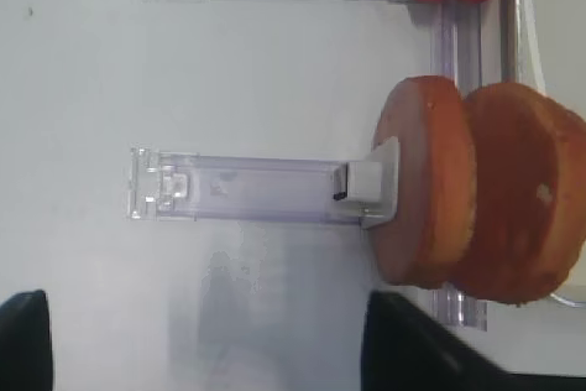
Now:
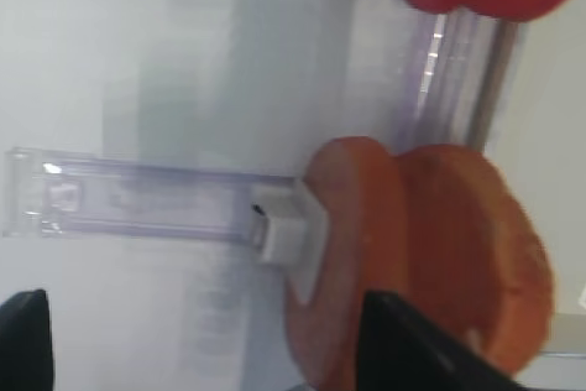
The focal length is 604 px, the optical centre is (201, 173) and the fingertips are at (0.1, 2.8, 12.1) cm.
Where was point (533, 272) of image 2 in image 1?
[574, 125]
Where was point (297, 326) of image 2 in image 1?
[384, 240]
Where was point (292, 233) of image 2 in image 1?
[370, 174]
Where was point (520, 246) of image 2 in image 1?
[558, 111]
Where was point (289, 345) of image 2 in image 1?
[376, 264]
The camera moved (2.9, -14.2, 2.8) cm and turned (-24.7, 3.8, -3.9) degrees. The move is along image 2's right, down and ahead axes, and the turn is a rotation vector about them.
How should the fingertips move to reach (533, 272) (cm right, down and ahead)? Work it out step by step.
Same point in image 1: (574, 125)
Lens distortion: small
Without the rotation = (574, 125) rotated by (24.7, -3.8, 3.9) degrees = (575, -128)
Disparity in y = -128 - 272 = -400 px
Pixels from centre = -128 - 173 = -301 px
Depth = (focal length * move down - pixels from centre * move ahead) / disparity = (604 * (-14.2) - (-301) * 2.8) / (-400) = (-8576.8 - (-842.8)) / (-400) = -7734 / (-400) = 19.3 cm
Right of the camera ~ 10.4 cm
Down from the camera ~ 3.1 cm
Offset = (right, down, depth) - fingertips = (10.4, 3.1, 19.3) - (0.1, 2.8, 12.1) = (10.3, 0.3, 7.2) cm
Is that point where the fingertips would close? no
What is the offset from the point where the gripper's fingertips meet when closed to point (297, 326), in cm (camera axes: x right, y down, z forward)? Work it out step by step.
Same point in image 1: (384, 240)
Lens distortion: small
Without the rotation = (384, 240) rotated by (24.7, -3.8, 3.9) degrees = (351, -15)
Disparity in y = -15 - 326 = -341 px
Pixels from centre = -15 - 173 = -188 px
Depth = (focal length * move down - pixels from centre * move ahead) / disparity = (604 * (-14.2) - (-188) * 2.8) / (-341) = (-8576.8 - (-526.4)) / (-341) = -8050.4 / (-341) = 23.6 cm
Right of the camera = (x - centre x) * depth / focal length = (297 - 201) * 23.6 / 604 = 3.8 cm
Down from the camera = (y - centre y) * depth / focal length = (326 - 173) * 23.6 / 604 = 6.0 cm
Offset = (right, down, depth) - fingertips = (3.8, 6.0, 23.6) - (0.1, 2.8, 12.1) = (3.7, 3.2, 11.5) cm
Is that point where the fingertips would close? no
